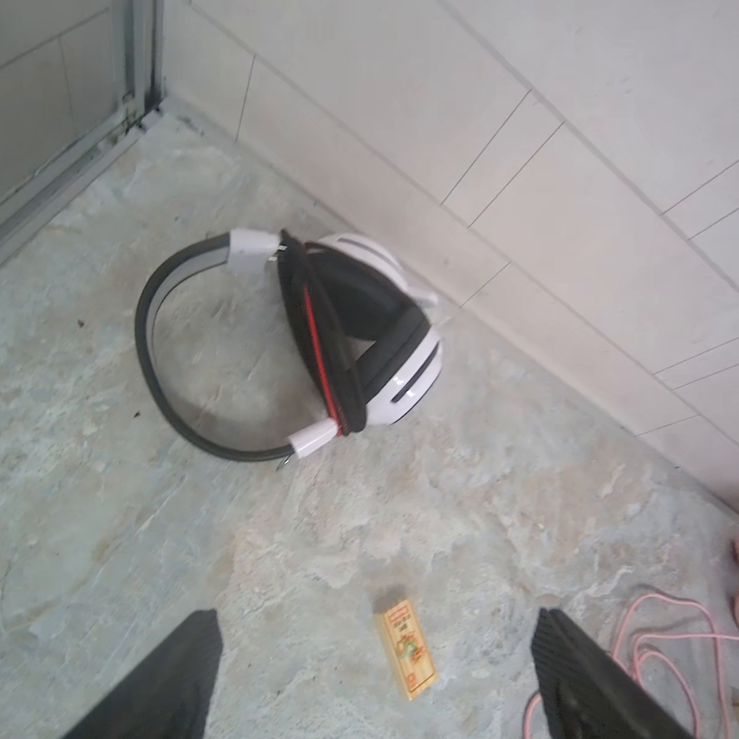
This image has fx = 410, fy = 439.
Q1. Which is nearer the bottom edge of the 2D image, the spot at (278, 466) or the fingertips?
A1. The fingertips are closer to the bottom edge than the spot at (278, 466).

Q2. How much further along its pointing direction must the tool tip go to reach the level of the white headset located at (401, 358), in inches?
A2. 9 inches.

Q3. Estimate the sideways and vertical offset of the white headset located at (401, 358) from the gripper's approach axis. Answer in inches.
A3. Right by 1 inch, down by 1 inch.

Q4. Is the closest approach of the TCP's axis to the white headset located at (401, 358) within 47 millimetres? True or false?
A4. True.

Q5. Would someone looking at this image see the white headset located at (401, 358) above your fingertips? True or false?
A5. True.

